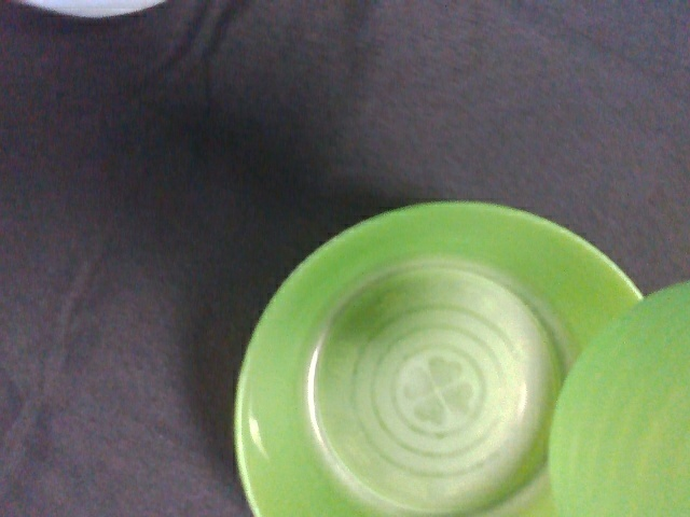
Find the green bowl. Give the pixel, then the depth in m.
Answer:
(356, 323), 0.219 m

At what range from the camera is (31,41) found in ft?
0.738

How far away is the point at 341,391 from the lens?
219 mm

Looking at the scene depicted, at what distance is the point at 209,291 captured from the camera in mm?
224

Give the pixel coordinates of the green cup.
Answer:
(631,420)

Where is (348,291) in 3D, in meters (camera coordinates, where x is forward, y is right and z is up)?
(0.215, 0.001, -0.010)

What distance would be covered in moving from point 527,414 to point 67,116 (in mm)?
184

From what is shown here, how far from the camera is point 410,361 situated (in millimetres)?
219

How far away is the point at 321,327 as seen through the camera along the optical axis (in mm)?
217

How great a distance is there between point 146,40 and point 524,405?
17.7 centimetres

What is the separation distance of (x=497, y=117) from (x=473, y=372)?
0.281 ft

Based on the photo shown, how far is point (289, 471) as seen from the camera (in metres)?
0.198

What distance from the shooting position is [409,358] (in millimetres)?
219

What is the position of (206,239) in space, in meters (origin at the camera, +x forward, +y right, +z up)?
(0.224, -0.048, 0.007)

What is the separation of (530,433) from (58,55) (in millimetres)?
203

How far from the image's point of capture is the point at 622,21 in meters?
0.220
